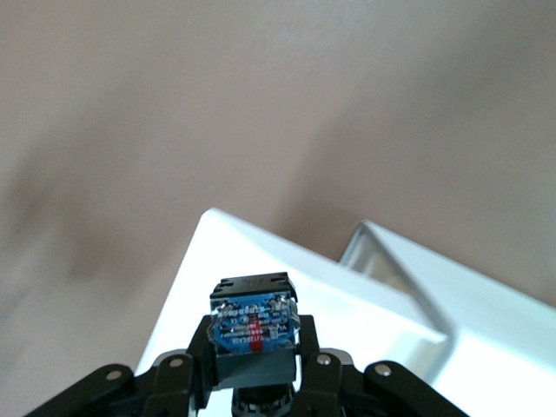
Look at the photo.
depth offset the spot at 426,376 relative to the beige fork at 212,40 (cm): No beige fork visible
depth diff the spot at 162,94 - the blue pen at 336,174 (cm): No blue pen in view
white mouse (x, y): Not in view
pixel of the blue relay: 254,323
